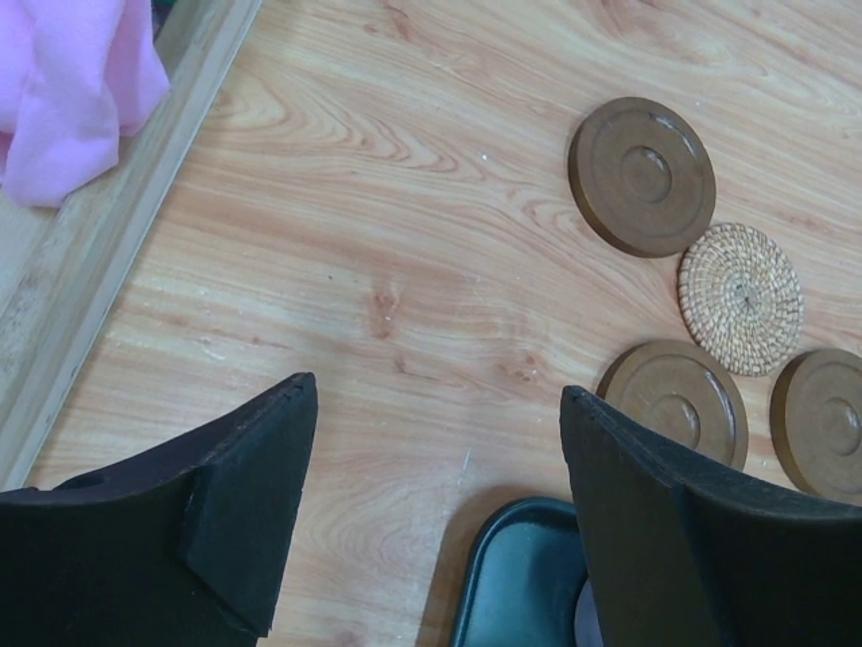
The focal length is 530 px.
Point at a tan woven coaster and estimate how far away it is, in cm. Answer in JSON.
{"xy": [741, 295], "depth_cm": 36.0}
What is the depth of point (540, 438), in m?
0.305
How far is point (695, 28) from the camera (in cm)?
39.4
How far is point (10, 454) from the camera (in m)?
0.209
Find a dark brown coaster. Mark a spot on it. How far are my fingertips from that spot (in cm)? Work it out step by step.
Where the fingertips would meet: pixel (436, 393), depth ≈ 14.9 cm
Dark brown coaster: pixel (641, 178), depth ≈ 34.8 cm
Forward = object depth - fingertip depth = 34.8 - 14.9 = 19.9 cm
Right of the fingertips ≈ 13.5 cm
Down from the fingertips ≈ -11.8 cm
Distance = √(forward² + right² + down²) = √(19.9² + 13.5² + (-11.8)²) = 26.8 cm
